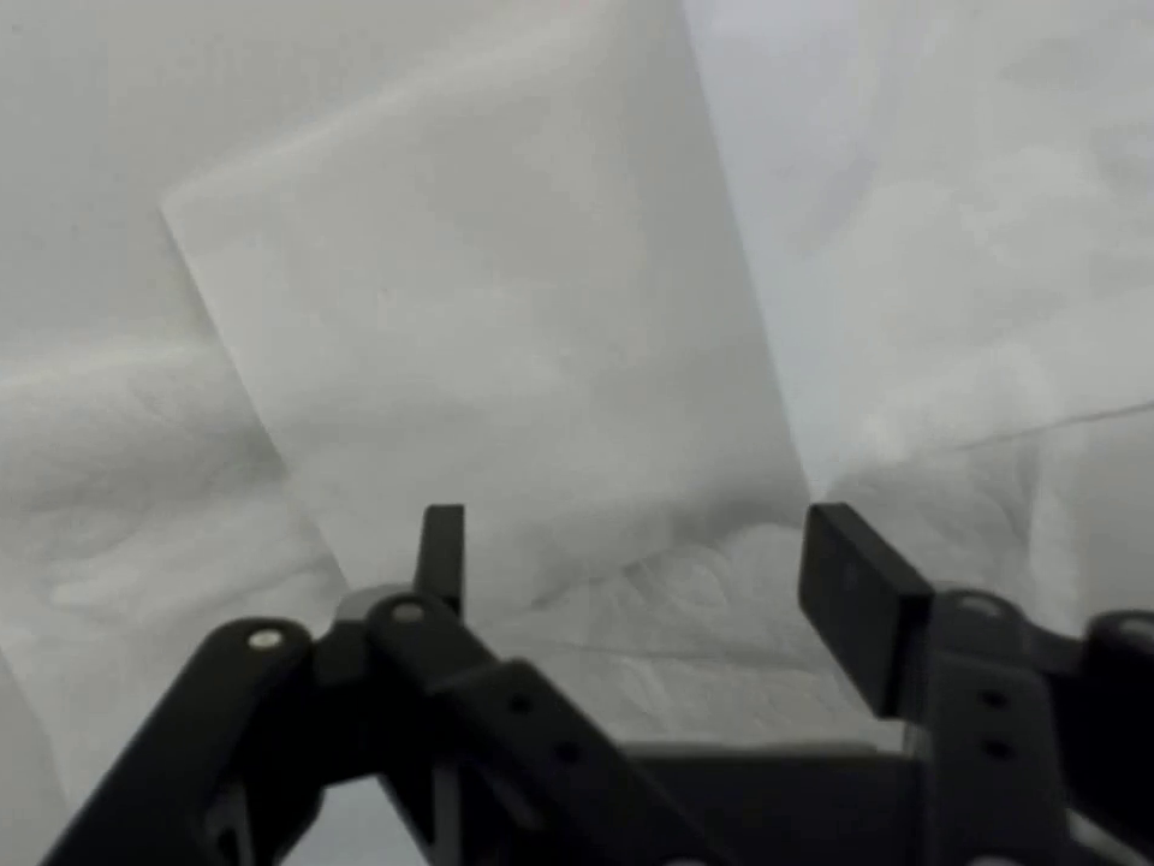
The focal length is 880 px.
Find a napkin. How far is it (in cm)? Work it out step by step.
Position in the image: (474, 301)
Endpoints: (409, 73), (576, 581)
Apparent span = √((576 − 409)² + (581 − 73)²) = 535 px
True span ≈ 13.0 cm
Distance from the camera = focal length × true span / apparent span = 880 × 13.0 / 535 = 21.4 cm
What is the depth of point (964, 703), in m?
0.09
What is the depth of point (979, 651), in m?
0.11
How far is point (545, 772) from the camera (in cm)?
8.4
